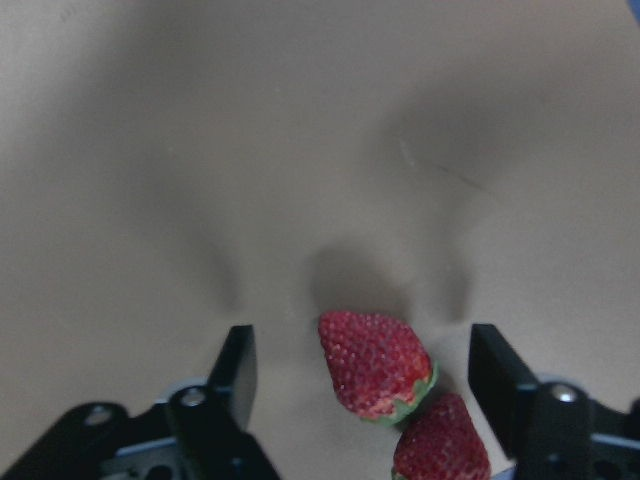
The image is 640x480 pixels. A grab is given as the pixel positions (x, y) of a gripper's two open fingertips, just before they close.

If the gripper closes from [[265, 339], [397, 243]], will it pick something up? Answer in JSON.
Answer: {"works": false, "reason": "slips"}

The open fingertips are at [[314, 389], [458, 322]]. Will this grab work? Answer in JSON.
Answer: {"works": true}

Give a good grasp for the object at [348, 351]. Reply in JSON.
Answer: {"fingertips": [[314, 383], [438, 303]]}

